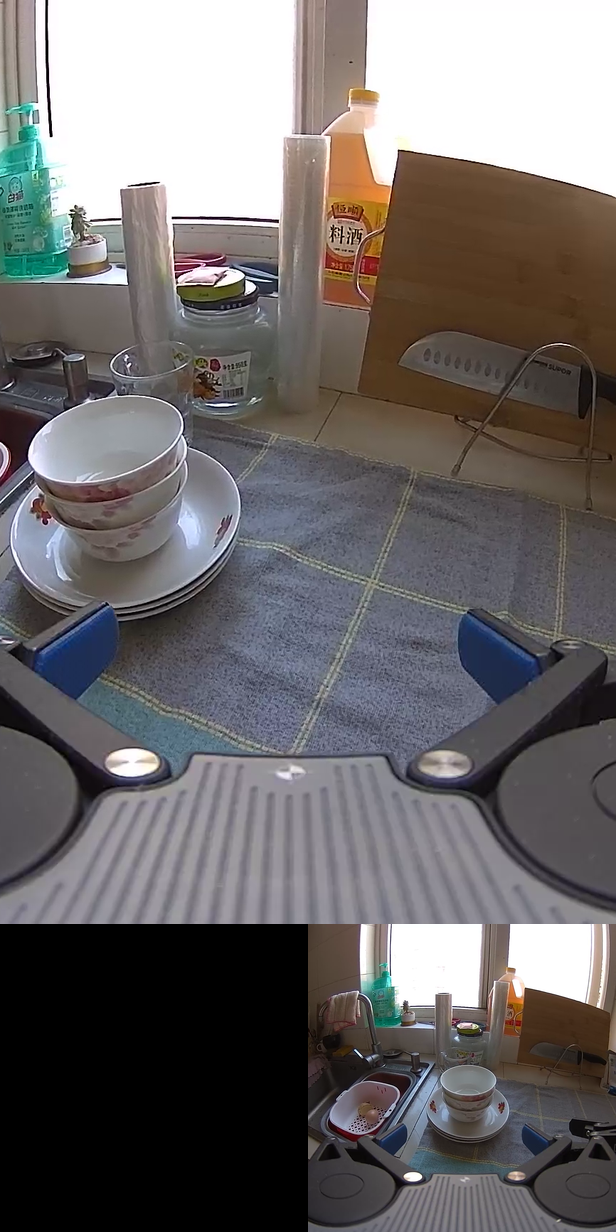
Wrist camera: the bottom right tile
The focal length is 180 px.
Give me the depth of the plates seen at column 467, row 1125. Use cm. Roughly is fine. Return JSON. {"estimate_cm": 36}
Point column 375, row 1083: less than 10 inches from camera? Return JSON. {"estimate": false}
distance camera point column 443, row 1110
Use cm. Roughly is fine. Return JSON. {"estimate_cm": 40}
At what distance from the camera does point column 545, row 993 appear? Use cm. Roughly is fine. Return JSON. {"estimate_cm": 49}
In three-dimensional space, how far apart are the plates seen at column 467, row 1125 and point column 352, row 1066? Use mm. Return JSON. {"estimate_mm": 612}
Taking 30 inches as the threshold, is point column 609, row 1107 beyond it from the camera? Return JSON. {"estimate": false}
